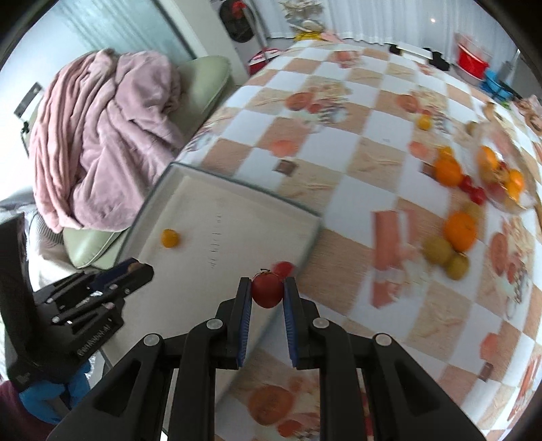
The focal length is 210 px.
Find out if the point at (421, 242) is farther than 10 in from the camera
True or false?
false
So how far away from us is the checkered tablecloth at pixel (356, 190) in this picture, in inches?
7.9 in
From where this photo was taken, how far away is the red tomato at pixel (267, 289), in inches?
4.5 in
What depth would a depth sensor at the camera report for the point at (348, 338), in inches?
2.5 in
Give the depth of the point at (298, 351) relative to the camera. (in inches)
2.5 in
